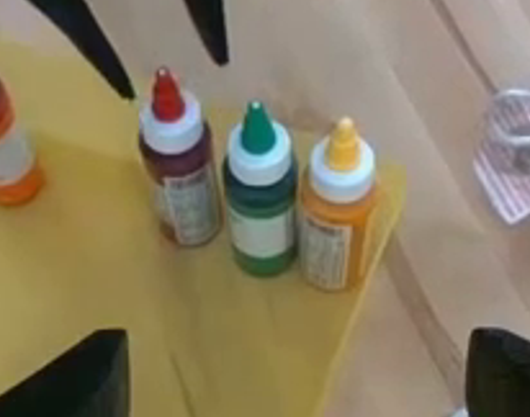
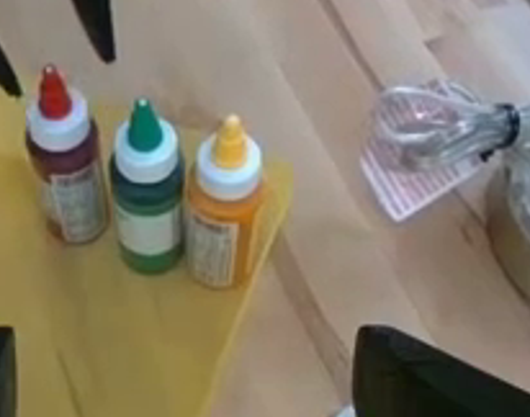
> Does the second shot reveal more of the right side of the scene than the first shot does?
yes
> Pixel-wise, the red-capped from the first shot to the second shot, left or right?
left
